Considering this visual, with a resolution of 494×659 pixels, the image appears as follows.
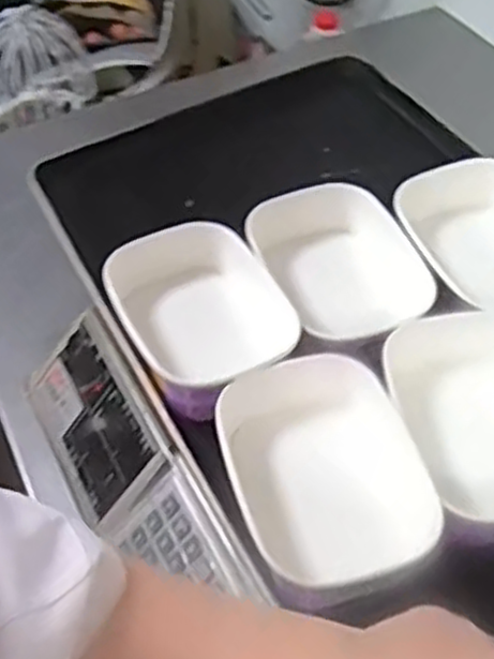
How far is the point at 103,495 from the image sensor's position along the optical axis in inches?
26.07

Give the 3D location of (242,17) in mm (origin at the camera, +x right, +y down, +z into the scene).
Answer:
(-10, -598, 1520)

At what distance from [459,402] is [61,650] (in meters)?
0.376

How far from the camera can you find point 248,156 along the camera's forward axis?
3.005 ft

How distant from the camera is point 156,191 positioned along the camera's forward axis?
34.37 inches

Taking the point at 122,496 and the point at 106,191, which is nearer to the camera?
the point at 122,496

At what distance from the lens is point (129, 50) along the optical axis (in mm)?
1617

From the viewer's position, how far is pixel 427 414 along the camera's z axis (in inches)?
24.01

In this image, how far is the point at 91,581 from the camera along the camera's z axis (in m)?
0.328

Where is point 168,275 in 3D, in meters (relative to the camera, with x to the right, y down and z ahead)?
(-0.070, -0.048, 0.704)

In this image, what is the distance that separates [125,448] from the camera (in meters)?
0.656

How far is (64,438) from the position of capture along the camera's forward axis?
2.308 feet

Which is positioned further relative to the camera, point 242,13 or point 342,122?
point 242,13

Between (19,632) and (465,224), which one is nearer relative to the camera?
(19,632)

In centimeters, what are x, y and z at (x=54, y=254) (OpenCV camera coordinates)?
(-21.3, -8.3, 86.5)

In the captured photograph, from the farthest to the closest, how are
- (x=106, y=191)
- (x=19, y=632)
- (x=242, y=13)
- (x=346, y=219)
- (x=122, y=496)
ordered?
(x=242, y=13) > (x=106, y=191) > (x=346, y=219) > (x=122, y=496) > (x=19, y=632)

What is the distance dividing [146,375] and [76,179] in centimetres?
27.4

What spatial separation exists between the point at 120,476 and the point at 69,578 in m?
0.324

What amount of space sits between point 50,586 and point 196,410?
0.282 meters

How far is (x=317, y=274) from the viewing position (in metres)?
0.721

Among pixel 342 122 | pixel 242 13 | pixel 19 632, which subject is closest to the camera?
pixel 19 632

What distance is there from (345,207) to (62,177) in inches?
11.19

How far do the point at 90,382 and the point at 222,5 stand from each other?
1.010 metres
